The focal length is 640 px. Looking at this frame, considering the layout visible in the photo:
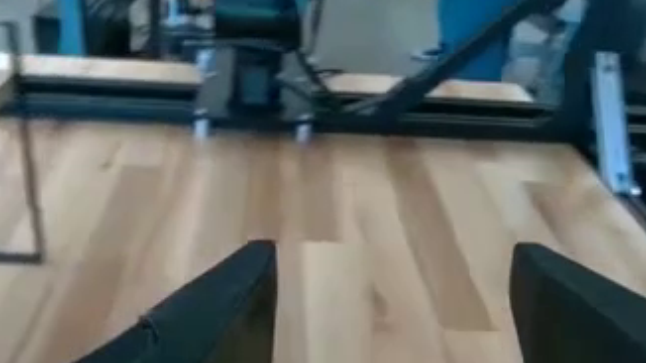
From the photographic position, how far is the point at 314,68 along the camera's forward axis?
70.2 centimetres

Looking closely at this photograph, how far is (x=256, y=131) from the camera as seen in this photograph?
2.240 feet

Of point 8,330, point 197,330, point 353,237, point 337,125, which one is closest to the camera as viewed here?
point 197,330

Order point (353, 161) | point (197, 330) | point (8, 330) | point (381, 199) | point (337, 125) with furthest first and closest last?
point (337, 125) → point (353, 161) → point (381, 199) → point (8, 330) → point (197, 330)

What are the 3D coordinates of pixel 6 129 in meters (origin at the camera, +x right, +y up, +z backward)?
(-0.314, 0.052, -0.647)

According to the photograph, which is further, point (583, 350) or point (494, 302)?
point (494, 302)

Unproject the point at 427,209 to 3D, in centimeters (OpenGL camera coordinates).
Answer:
(9.4, -2.5, -57.6)

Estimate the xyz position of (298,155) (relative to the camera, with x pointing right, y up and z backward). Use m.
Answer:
(-0.024, 0.026, -0.644)

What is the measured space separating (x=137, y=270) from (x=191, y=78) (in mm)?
363

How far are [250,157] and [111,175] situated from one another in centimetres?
13.0

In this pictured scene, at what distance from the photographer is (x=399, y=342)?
1.401 ft

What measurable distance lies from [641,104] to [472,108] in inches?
8.94

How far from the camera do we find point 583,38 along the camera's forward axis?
26.05 inches

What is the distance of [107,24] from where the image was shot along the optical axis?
1.971 m

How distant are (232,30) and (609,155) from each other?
40.2 cm

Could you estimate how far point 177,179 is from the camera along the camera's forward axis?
0.588 m

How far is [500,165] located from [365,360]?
1.055ft

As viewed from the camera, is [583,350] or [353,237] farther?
[353,237]

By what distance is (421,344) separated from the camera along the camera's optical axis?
429 millimetres

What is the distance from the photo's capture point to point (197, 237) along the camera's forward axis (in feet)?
1.687

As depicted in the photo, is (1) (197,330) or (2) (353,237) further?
(2) (353,237)

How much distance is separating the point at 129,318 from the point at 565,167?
1.521ft

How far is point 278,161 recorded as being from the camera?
63.3 centimetres
